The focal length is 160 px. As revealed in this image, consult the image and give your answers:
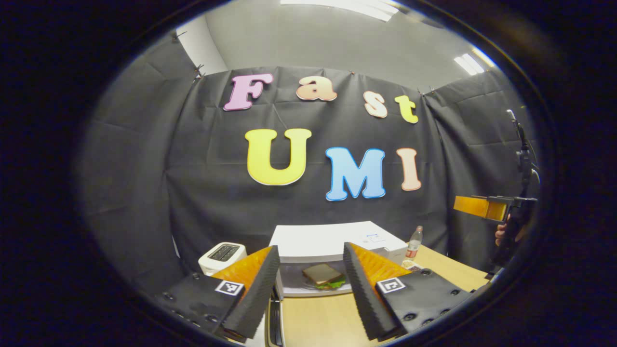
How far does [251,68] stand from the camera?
2.571ft

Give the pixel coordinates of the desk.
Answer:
[318,320]

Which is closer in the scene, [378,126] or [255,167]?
[255,167]

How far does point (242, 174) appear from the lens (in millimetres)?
719

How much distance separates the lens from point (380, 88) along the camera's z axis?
0.894 meters

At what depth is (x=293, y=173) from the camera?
76.6cm

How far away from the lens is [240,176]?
0.718 meters

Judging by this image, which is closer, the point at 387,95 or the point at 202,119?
the point at 202,119

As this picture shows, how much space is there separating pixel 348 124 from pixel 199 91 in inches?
40.57

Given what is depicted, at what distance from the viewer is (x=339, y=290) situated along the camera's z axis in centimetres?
41.3

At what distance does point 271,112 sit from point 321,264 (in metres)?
0.898

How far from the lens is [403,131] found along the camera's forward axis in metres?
0.888

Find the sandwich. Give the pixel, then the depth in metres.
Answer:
(324, 276), 0.458 metres

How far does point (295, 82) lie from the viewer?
2.678 feet

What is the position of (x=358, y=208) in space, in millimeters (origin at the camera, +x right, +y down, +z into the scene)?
(280, 197, 810)

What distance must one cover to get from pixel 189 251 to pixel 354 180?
1120 millimetres

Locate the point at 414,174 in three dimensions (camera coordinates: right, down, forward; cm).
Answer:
(70.7, -1.9, 85.2)

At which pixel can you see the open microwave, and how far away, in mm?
(332, 241), 454 mm

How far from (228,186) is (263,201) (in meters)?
0.200

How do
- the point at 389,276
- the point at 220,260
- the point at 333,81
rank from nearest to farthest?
the point at 389,276, the point at 220,260, the point at 333,81
